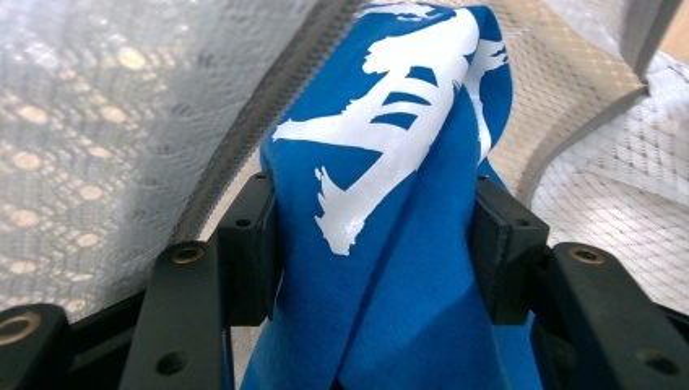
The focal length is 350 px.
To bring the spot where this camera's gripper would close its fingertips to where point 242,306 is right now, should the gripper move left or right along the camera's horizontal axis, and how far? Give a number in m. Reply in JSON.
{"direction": "left", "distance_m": 0.031}

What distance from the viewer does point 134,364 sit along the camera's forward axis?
0.147ft

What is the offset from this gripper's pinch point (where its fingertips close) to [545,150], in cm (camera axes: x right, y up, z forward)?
(9.3, 2.5, 6.9)

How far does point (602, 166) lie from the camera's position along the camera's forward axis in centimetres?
17.8

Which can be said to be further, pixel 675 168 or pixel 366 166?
pixel 675 168

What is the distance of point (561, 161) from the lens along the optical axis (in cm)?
17.8

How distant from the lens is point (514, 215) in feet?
0.250

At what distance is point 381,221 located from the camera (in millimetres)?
74

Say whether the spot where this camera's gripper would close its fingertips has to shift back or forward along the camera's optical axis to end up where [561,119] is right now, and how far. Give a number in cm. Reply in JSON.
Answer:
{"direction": "forward", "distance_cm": 7.9}

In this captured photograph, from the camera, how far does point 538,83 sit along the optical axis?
20.1cm

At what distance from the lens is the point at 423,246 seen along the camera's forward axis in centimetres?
7.6

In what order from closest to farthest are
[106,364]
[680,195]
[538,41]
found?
[106,364] → [680,195] → [538,41]

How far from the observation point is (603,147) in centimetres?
18.1

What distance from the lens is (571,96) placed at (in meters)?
0.198

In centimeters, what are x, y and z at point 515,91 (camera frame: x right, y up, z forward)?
(9.6, 5.8, 19.7)

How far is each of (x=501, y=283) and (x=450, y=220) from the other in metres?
0.017

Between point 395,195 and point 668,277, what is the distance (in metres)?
0.159

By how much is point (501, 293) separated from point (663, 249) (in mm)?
142

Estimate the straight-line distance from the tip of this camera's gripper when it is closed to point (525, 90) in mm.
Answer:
140

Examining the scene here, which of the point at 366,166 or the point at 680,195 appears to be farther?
the point at 680,195

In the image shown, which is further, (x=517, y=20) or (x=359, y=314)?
(x=517, y=20)

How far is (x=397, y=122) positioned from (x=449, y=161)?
1.8 cm

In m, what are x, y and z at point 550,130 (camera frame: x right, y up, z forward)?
(0.109, 0.034, 0.187)

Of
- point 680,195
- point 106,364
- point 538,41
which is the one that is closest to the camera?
point 106,364

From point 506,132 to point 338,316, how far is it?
0.152 meters

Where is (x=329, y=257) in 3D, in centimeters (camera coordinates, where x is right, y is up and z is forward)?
(-0.3, -1.3, 7.4)
